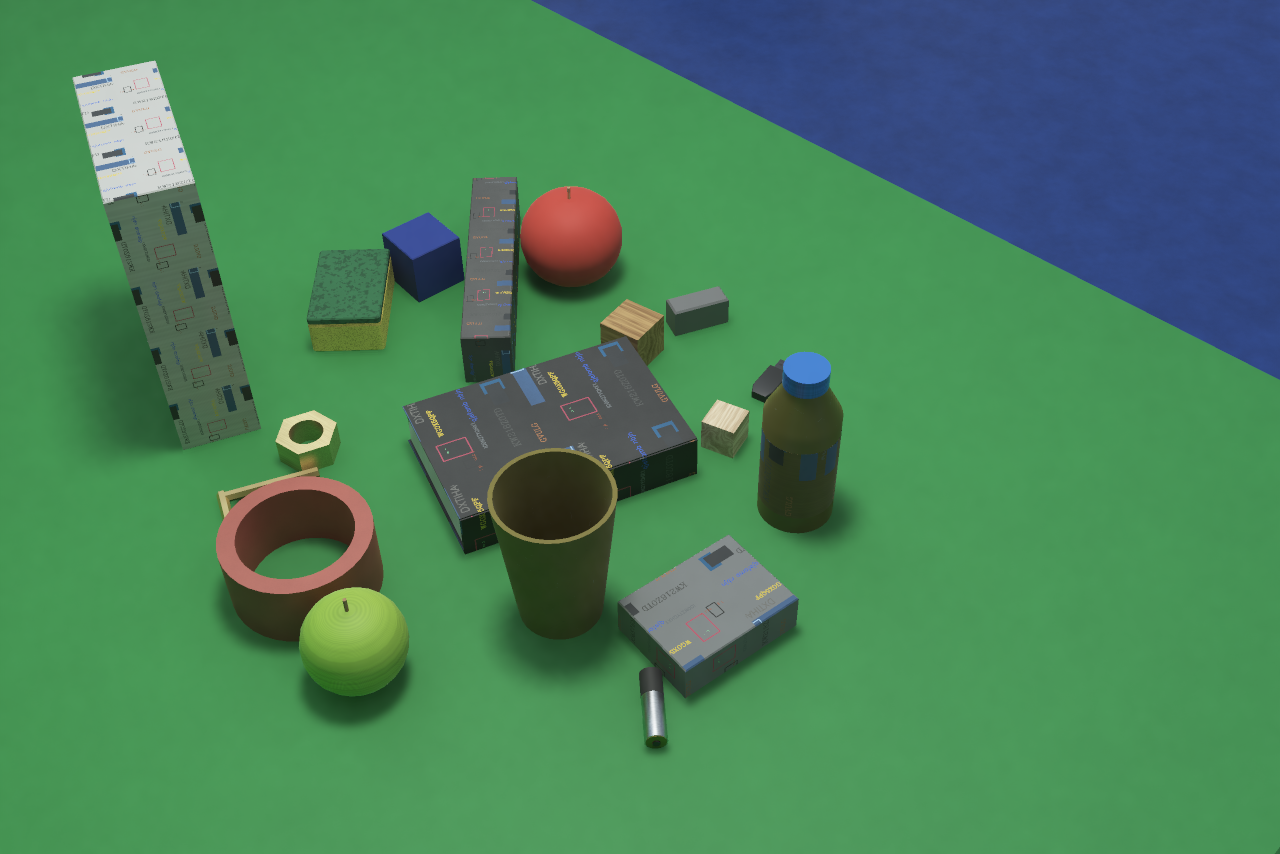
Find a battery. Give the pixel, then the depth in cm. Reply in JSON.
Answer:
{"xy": [653, 708], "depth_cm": 88.8}

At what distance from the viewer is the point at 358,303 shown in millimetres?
1130

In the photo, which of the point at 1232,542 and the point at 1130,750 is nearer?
the point at 1130,750

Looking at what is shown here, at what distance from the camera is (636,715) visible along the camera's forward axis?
2.958 ft

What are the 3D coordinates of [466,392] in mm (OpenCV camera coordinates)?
(-123, -25, 1057)

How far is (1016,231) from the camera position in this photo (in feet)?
7.929

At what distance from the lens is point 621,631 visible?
0.946 metres

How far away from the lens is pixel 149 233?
94.1 cm

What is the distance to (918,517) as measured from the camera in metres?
1.013

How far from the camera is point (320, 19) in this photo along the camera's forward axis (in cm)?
150.2

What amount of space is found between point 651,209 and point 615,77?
0.701 ft

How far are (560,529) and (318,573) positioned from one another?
15.4 cm

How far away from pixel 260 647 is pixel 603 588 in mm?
221

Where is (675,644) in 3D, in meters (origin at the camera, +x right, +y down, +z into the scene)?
(0.022, 0.132, 0.904)

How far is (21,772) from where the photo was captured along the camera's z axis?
2.882 feet

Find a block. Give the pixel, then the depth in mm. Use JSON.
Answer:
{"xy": [697, 311], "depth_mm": 1139}

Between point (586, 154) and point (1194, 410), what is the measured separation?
0.563m

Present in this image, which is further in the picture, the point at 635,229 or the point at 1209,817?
the point at 635,229

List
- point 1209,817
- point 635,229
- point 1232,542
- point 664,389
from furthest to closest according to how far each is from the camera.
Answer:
1. point 635,229
2. point 664,389
3. point 1232,542
4. point 1209,817
